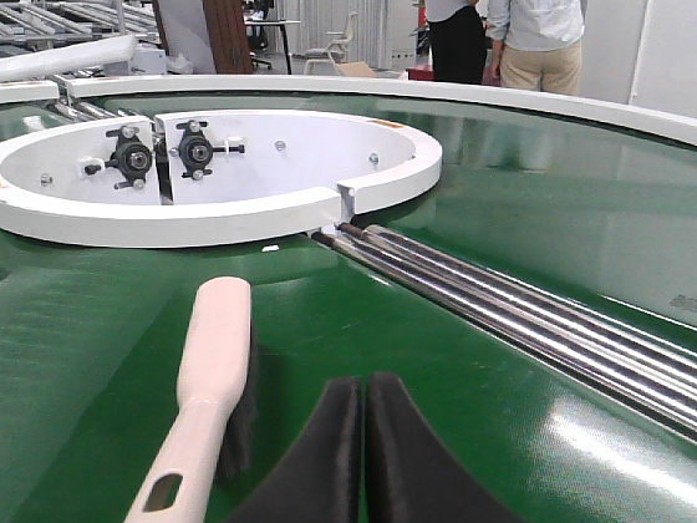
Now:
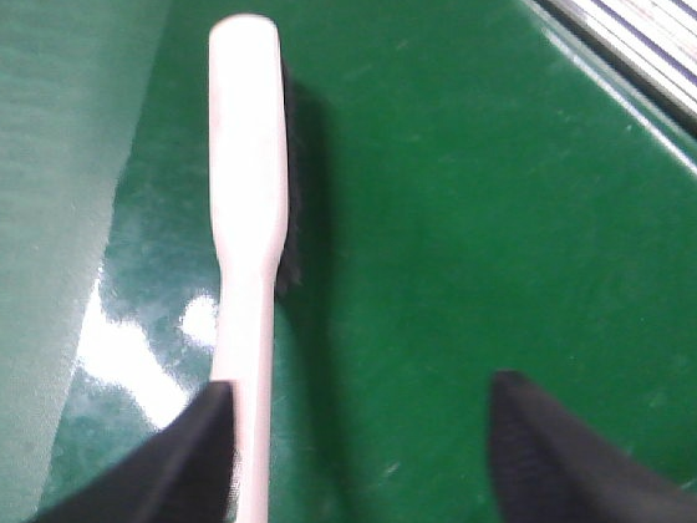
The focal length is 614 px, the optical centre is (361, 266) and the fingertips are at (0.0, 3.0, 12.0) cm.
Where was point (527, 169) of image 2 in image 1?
[455, 395]
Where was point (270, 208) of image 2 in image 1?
[231, 368]
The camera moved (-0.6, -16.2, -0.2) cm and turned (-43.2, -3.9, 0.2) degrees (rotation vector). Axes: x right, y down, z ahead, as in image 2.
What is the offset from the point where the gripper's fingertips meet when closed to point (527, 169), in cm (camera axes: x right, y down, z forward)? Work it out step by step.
Match in image 1: (455, 395)
Lens distortion: small
With the camera's turn undone = (455, 395) rotated by (43.2, 3.9, -0.2) degrees = (517, -110)
Shift in y = -110 - 169 = -279 px
Pixels from centre = -110 - 266 = -376 px
Depth = (focal length * move down - pixels from centre * move ahead) / shift = (614 * (-16.2) - (-376) * (-0.2)) / (-279) = (-9946.8 - 75.2) / (-279) = -10022 / (-279) = 35.9 cm
Right of the camera = (x - centre x) * depth / focal length = (527 - 361) * 35.9 / 614 = 9.7 cm
Down from the camera = (y - centre y) * depth / focal length = (169 - 266) * 35.9 / 614 = -5.7 cm
From the fingertips = (right, down, depth) - fingertips = (9.7, -5.7, 35.9) - (0.0, 3.0, 12.0) = (9.7, -8.7, 23.9) cm
Is that point where the fingertips would close? no
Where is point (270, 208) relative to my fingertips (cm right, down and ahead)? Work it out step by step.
Match in image 1: (231, 368)
Lens distortion: small
With the camera's turn undone = (231, 368) rotated by (43.2, 3.9, -0.2) degrees = (256, -142)
Shift in y = -142 - 208 = -350 px
Pixels from centre = -142 - 266 = -408 px
Depth = (focal length * move down - pixels from centre * move ahead) / shift = (614 * (-16.2) - (-408) * (-0.2)) / (-350) = (-9946.8 - 81.6) / (-350) = -10028.4 / (-350) = 28.7 cm
Right of the camera = (x - centre x) * depth / focal length = (270 - 361) * 28.7 / 614 = -4.3 cm
Down from the camera = (y - centre y) * depth / focal length = (208 - 266) * 28.7 / 614 = -2.7 cm
From the fingertips = (right, down, depth) - fingertips = (-4.3, -2.7, 28.7) - (0.0, 3.0, 12.0) = (-4.3, -5.7, 16.7) cm
Is that point where the fingertips would close? no
